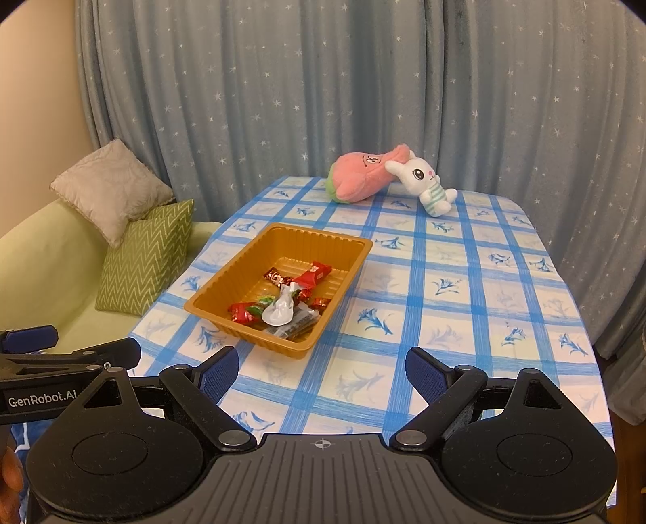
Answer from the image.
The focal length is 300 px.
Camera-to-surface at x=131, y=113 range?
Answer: 102.2 cm
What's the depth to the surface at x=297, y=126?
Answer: 93.5 cm
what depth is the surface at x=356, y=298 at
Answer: 51.2 cm
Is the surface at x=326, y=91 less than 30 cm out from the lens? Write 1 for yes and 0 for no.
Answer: 0
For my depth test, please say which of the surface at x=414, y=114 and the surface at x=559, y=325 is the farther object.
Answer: the surface at x=414, y=114
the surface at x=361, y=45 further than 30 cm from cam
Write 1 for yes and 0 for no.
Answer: 1
